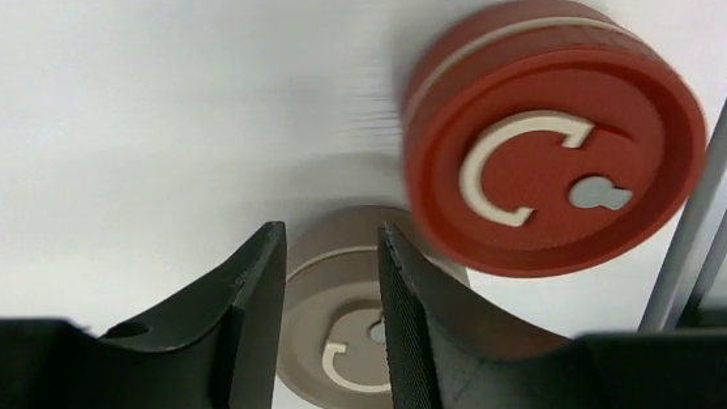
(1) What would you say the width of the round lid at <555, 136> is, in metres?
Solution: 0.11
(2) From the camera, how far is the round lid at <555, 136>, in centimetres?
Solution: 20
